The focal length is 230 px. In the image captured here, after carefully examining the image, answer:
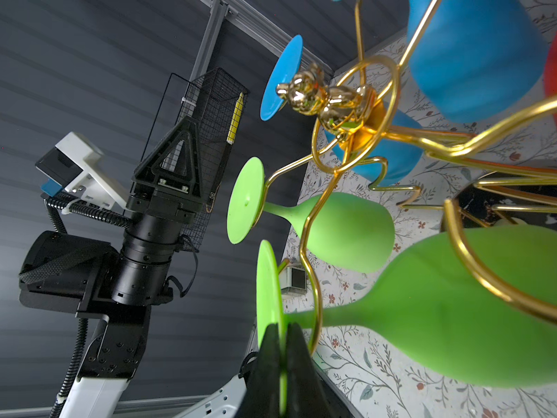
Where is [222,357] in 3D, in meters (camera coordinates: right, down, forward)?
(-0.170, 0.424, 0.727)

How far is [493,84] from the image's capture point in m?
0.181

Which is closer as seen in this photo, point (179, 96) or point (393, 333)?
point (393, 333)

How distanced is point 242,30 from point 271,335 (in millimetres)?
787

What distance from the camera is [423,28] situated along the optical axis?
0.102 m

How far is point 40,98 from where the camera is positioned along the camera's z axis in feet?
1.622

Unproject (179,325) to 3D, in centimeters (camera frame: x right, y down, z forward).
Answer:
(-27.1, 30.1, 66.2)

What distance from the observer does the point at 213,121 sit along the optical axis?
635 millimetres

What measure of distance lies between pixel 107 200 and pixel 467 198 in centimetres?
44.9

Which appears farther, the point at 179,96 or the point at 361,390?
the point at 179,96

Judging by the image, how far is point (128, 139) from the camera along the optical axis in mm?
569

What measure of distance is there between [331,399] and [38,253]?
0.477 meters

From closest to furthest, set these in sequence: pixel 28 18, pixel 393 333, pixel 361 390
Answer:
1. pixel 393 333
2. pixel 361 390
3. pixel 28 18

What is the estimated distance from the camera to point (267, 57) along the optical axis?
709mm

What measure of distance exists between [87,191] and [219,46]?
55.8 cm

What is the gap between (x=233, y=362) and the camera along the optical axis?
0.745m

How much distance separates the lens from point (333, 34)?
2.092 feet
